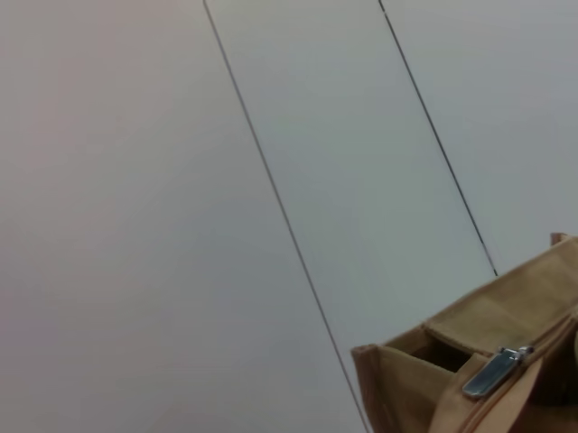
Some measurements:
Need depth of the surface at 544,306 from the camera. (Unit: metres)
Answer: In camera coordinates, the surface at 544,306 has a depth of 0.263 metres.
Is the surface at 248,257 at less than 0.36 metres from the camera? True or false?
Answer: false
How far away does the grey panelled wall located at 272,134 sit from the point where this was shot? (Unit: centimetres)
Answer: The distance from the camera to the grey panelled wall located at 272,134 is 63.3 centimetres.
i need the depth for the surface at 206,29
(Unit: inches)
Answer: In this image, the depth of the surface at 206,29 is roughly 24.5 inches.
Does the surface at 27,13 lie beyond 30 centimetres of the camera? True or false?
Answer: true
